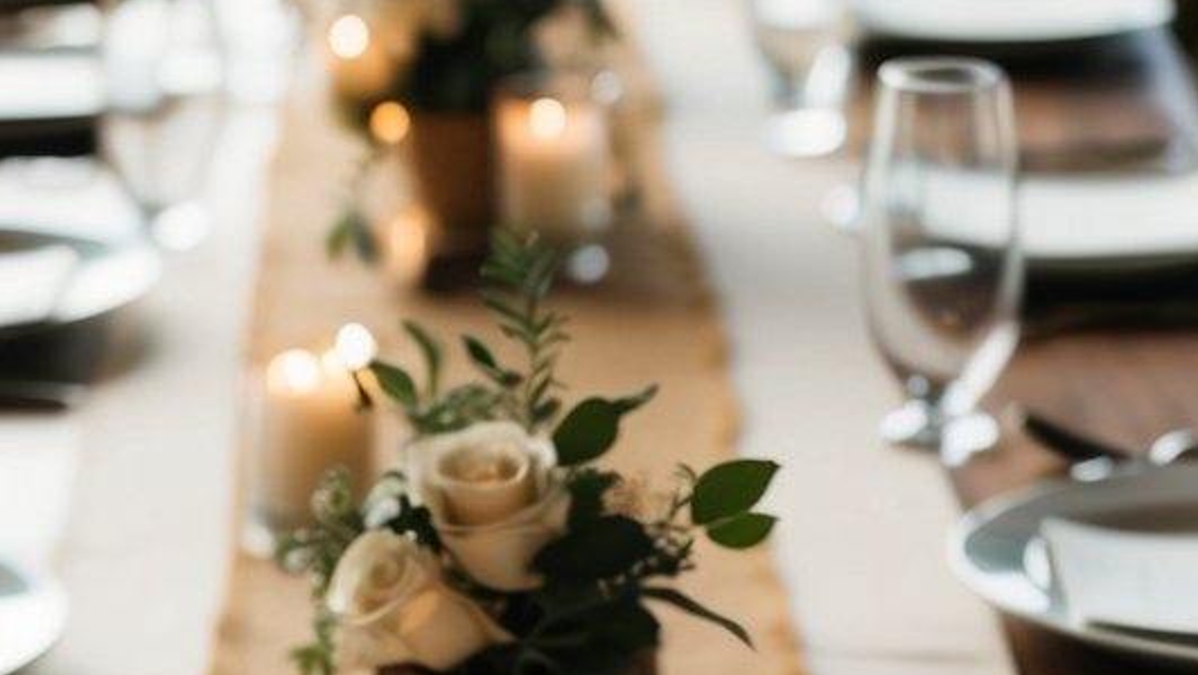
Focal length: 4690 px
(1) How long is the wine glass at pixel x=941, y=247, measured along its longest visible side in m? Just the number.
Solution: 0.18
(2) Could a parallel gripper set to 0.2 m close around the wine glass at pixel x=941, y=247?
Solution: Yep
